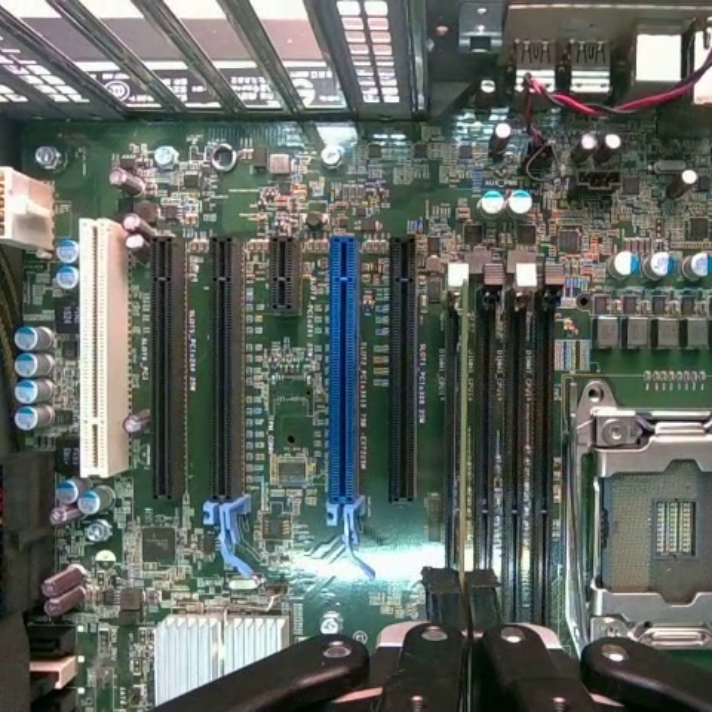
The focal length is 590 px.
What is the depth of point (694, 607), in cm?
20.3
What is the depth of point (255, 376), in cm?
20.8
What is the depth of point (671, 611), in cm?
20.3
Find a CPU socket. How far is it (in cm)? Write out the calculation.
Position in the image: (680, 562)
Edge pixels: (680, 649), (685, 411)
Size in the image = sqrt((685 - 680)**2 + (649 - 411)**2) = 238 px
Physical size ~ 8.4 cm
Distance = focal length * physical size / size in the image = 590 * 8.4 / 238 = 20.8 cm
